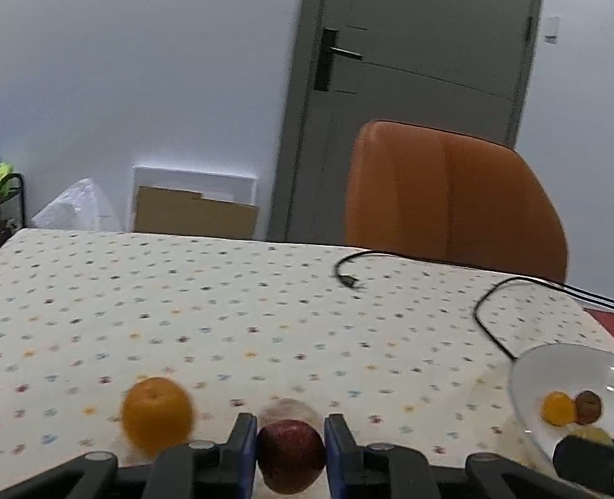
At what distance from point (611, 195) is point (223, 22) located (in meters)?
1.349

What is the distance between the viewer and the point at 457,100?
164.4cm

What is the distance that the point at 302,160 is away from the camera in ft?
5.553

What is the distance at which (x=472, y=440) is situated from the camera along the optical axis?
0.279 m

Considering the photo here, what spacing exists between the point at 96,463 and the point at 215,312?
30.0cm

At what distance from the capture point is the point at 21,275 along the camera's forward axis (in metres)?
0.391

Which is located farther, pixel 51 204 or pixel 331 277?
pixel 51 204

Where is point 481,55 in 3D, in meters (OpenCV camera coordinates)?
(0.645, -0.740, 1.588)

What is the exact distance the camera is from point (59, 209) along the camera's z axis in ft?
4.799

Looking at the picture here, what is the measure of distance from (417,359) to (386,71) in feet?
4.742

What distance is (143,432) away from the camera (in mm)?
216

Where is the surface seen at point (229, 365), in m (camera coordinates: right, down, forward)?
(-0.054, 0.080, 0.321)

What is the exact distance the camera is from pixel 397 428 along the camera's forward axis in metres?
0.280

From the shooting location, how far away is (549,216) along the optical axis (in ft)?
2.520

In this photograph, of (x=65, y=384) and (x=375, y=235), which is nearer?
(x=65, y=384)

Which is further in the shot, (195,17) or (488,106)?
(488,106)

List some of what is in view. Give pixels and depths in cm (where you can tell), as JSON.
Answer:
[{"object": "small dark red fruit", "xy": [291, 456], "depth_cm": 12.3}, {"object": "black cable", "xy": [476, 310]}, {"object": "orange chair", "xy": [451, 193], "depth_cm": 75.3}, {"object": "white plate", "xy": [610, 371], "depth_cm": 33.3}, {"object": "dotted cloth", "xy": [107, 321], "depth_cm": 34.5}]

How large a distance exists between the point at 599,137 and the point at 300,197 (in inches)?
41.59
